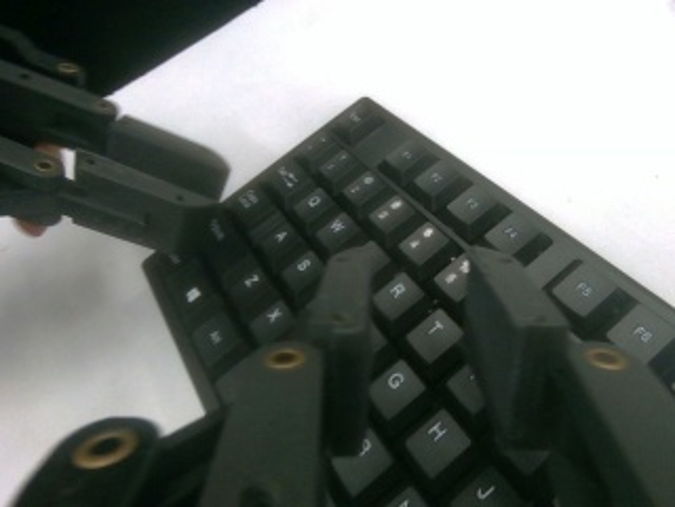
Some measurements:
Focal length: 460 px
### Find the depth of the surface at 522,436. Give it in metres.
0.073 metres

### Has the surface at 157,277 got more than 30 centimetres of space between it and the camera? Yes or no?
no

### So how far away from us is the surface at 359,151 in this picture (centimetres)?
19.7 centimetres

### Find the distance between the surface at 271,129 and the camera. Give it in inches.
10.0 inches

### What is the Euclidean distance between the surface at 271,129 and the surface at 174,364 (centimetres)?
13.3 centimetres

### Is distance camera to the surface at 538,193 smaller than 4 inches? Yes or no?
no

